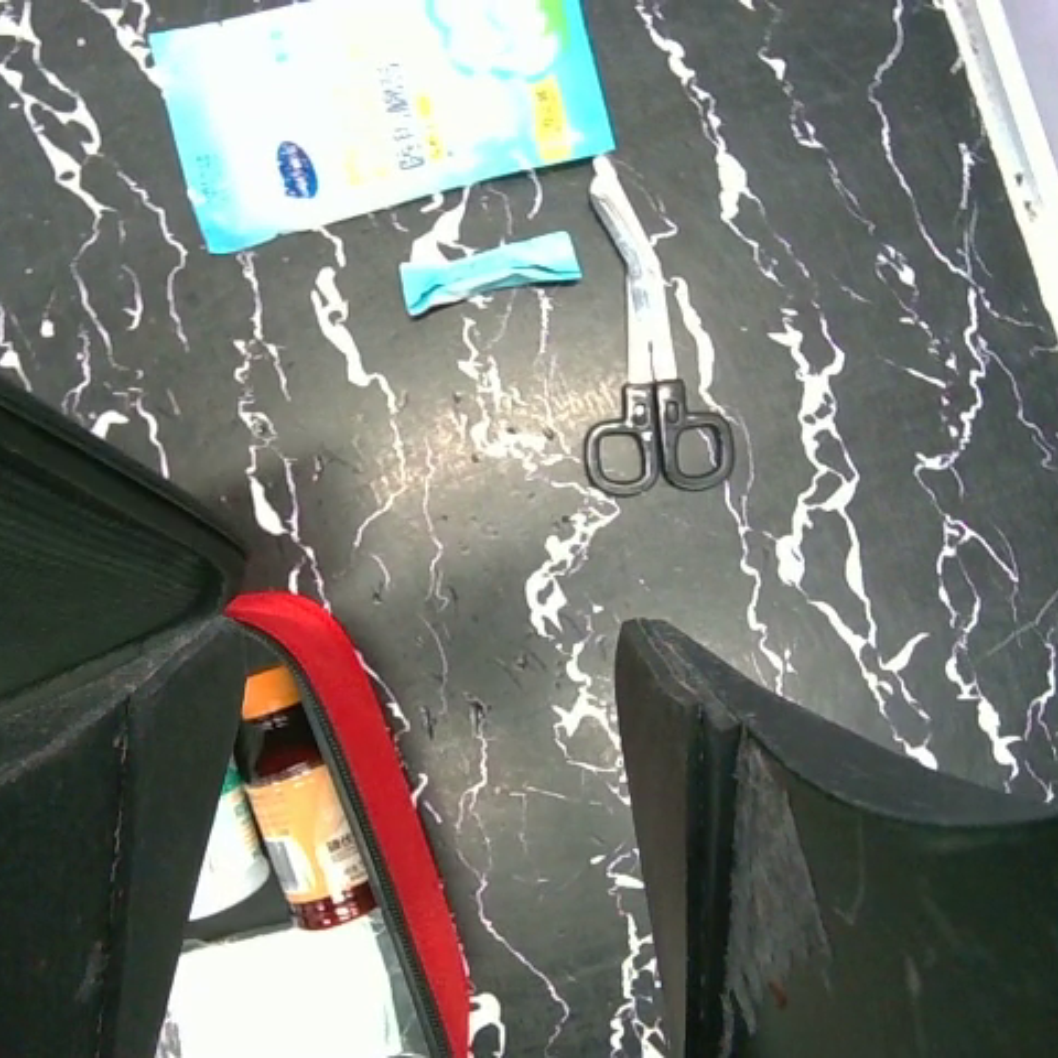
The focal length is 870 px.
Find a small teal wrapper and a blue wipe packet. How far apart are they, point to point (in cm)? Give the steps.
Small teal wrapper: at (490, 270), depth ≈ 36.1 cm
Blue wipe packet: at (384, 111), depth ≈ 35.3 cm
Offset across the image ≈ 7.7 cm
Depth offset = 36.1 - 35.3 = 0.8 cm
Total distance = sqrt(offset across the image^2 + depth offset^2) = sqrt(7.7^2 + 0.8^2) = 7.7 cm
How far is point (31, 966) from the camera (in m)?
0.076
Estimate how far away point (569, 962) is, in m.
0.377
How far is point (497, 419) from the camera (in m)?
0.371
